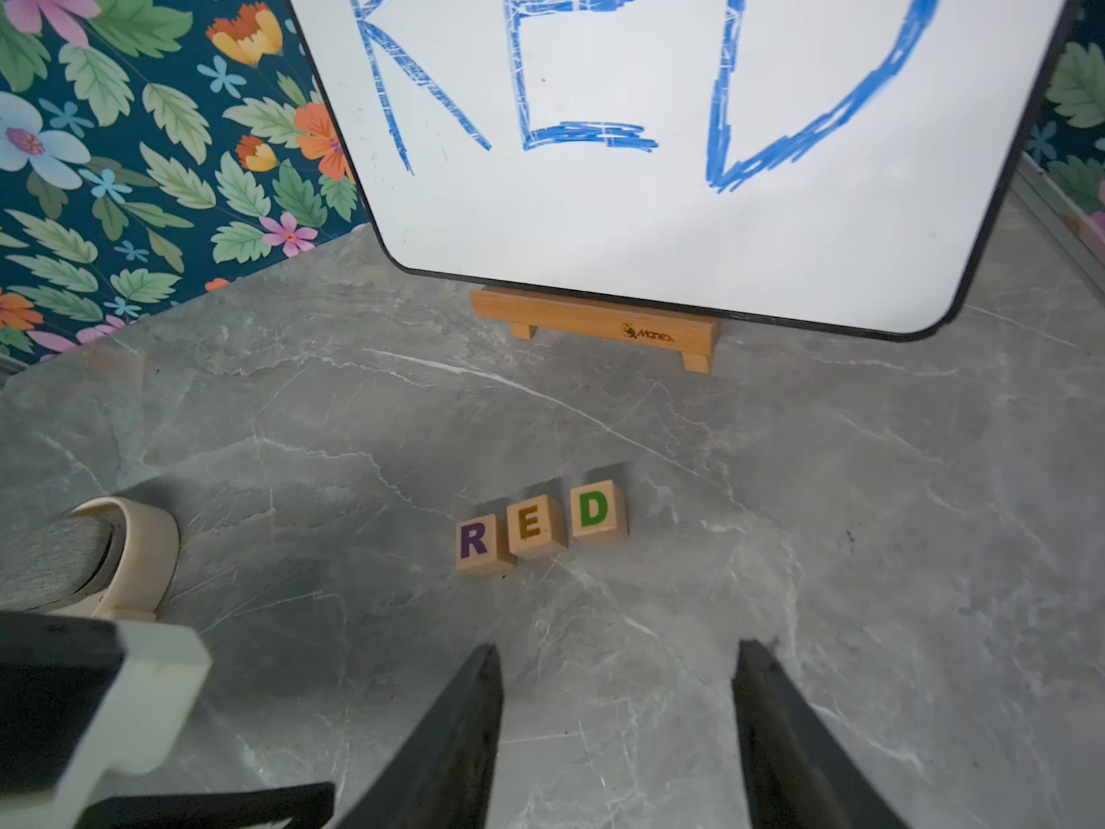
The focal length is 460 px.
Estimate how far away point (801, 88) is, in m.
0.216
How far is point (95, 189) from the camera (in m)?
0.475
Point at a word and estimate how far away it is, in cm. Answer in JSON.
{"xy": [608, 133], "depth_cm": 26.6}
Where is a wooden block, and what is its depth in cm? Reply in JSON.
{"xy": [599, 519], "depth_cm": 29.4}
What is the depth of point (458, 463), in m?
0.373
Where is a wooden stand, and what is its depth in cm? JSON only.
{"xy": [663, 329], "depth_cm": 30.6}
